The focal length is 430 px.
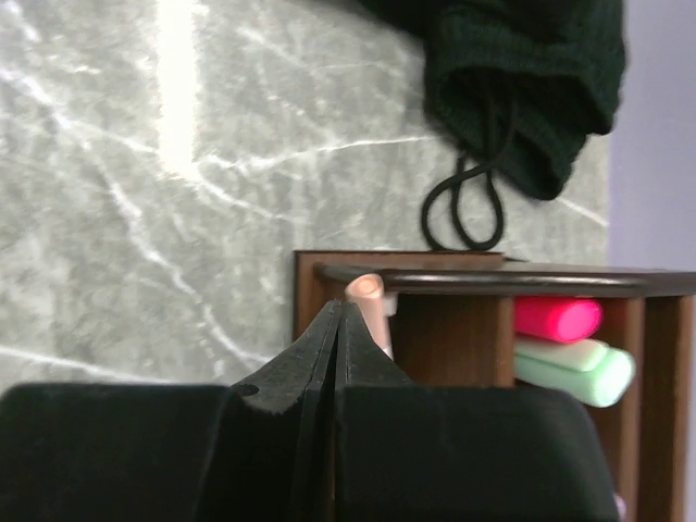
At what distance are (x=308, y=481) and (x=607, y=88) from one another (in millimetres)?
319

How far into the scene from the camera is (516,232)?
0.312 m

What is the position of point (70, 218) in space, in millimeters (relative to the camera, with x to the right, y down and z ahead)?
(-130, -18, 192)

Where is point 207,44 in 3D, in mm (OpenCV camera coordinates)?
(-76, -109, 215)

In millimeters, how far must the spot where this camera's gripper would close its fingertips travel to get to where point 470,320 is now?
63

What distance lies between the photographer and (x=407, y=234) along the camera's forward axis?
0.271 metres

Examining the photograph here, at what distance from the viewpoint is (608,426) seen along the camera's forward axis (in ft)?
0.543

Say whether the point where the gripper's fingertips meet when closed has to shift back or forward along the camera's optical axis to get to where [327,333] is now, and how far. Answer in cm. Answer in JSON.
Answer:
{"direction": "back", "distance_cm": 3.8}

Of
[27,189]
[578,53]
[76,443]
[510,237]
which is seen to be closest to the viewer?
[76,443]

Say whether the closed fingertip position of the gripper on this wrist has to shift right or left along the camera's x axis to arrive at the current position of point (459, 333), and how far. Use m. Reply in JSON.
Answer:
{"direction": "right", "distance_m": 0.050}

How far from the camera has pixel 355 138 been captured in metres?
0.253

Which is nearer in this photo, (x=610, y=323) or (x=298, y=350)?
(x=298, y=350)

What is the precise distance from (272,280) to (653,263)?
295 millimetres

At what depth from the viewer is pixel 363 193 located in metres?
0.256

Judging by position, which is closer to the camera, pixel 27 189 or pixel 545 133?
pixel 27 189

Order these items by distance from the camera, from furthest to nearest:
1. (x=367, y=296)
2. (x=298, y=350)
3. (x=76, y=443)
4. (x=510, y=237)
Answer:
(x=510, y=237), (x=367, y=296), (x=298, y=350), (x=76, y=443)

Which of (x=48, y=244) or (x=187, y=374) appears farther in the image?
(x=187, y=374)

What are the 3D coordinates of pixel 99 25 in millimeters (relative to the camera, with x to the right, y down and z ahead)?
(-118, -107, 195)

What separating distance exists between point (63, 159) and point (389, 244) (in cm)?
17.3

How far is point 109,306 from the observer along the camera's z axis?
0.200 meters

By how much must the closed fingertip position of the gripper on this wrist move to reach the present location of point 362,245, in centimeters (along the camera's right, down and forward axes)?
(0.9, -2.6, 10.8)

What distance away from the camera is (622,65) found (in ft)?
0.984

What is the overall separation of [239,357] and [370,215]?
0.110m

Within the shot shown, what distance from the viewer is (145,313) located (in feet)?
0.678

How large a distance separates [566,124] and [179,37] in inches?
9.79

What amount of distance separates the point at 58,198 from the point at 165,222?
0.046 metres

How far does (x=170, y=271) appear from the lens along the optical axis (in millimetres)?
211
